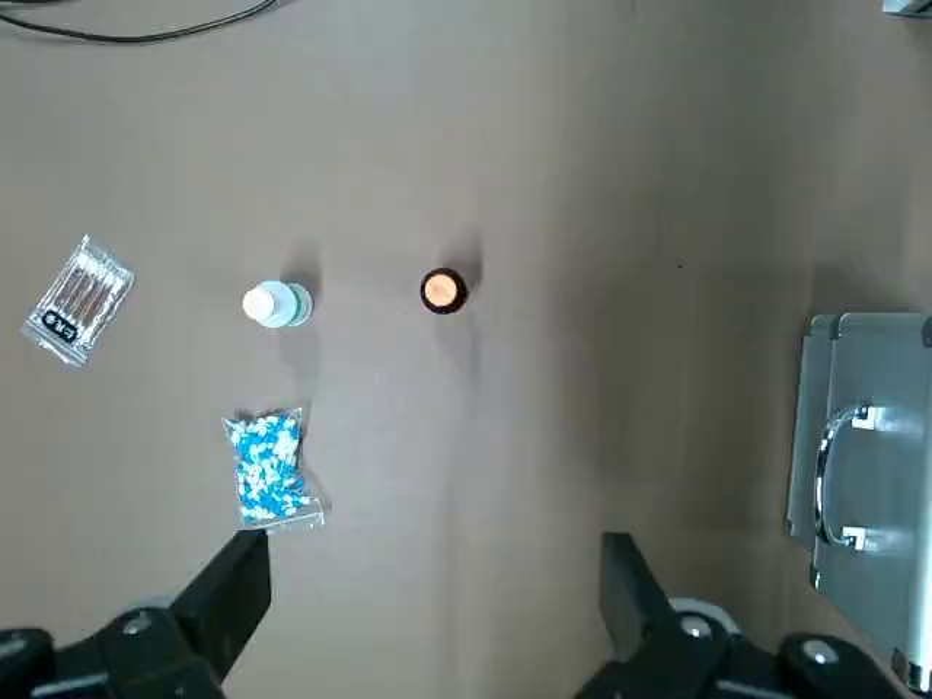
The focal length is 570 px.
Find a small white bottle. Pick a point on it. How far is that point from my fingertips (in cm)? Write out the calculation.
Where the fingertips would meet: pixel (438, 541), depth ≈ 15.6 cm
Small white bottle: pixel (277, 305), depth ≈ 53.5 cm
Ahead = object depth - fingertip depth = 53.5 - 15.6 = 37.9 cm
Right of the fingertips ≈ -17.3 cm
Down from the fingertips ≈ -10.0 cm
Distance = √(ahead² + right² + down²) = √(37.9² + (-17.3)² + (-10.0)²) = 42.8 cm
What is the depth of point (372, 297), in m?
0.615
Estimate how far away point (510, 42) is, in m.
0.592
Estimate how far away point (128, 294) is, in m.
0.619
